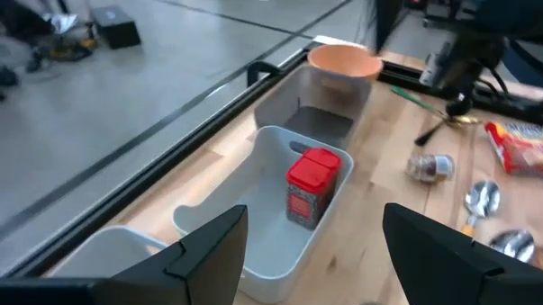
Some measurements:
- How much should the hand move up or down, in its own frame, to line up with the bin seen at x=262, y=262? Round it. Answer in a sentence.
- In the gripper frame, the bin seen at x=262, y=262's up/down displacement from the approach line is 7 inches down.
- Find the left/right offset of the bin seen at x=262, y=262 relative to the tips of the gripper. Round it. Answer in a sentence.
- The side offset from the fingertips to the bin seen at x=262, y=262 works out to 2 inches left.
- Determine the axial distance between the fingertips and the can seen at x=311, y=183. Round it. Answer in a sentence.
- To be level with the can seen at x=311, y=183, the gripper must still advance 8 inches.
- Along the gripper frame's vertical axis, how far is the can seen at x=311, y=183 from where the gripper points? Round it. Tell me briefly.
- Go 3 inches down.
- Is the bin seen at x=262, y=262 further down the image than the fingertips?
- Yes.
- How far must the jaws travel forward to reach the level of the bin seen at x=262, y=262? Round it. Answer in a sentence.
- The remaining forward travel before the fingers are even with the bin seen at x=262, y=262 is 7 inches.
